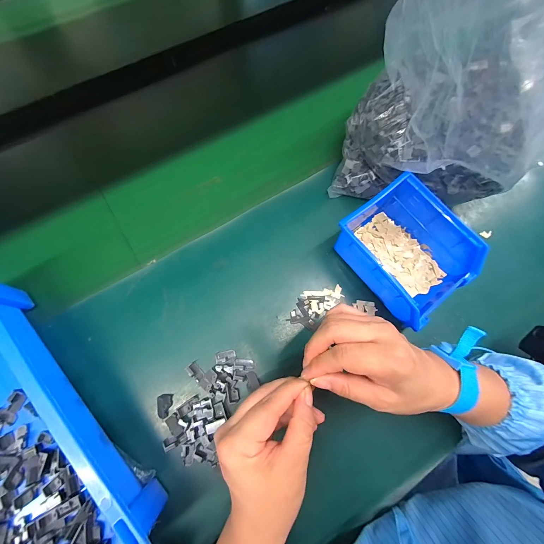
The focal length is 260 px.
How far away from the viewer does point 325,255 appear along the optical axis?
34.1cm

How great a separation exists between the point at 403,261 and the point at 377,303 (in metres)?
0.06

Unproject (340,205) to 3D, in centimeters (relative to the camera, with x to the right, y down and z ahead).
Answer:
(9.3, -8.9, 35.6)

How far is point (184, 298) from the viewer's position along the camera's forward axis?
31.4cm

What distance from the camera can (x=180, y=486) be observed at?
27.3 centimetres

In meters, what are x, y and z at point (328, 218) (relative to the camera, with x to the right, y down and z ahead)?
(0.076, -0.071, 0.351)

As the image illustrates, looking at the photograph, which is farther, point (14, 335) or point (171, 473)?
point (171, 473)

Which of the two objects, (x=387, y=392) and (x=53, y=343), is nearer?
(x=387, y=392)

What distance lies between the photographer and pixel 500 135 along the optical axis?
271 millimetres

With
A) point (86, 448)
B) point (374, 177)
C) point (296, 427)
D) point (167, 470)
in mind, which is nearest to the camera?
point (296, 427)

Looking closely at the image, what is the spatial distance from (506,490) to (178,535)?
11.87 inches

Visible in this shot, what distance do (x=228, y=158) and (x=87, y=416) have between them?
0.36 meters

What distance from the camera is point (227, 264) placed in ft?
1.08

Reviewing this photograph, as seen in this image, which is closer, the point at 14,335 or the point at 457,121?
the point at 14,335

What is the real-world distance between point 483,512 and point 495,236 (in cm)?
31.5

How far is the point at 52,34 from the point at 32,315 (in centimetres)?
106.9

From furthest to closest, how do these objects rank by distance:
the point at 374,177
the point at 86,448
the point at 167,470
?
the point at 374,177 > the point at 167,470 > the point at 86,448

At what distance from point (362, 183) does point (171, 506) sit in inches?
16.36

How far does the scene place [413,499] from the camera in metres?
0.25

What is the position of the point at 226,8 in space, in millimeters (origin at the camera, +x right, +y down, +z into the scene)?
(-125, -728, 727)

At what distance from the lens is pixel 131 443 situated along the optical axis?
273 millimetres

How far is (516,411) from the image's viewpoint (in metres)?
0.23

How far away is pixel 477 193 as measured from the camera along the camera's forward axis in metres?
0.30
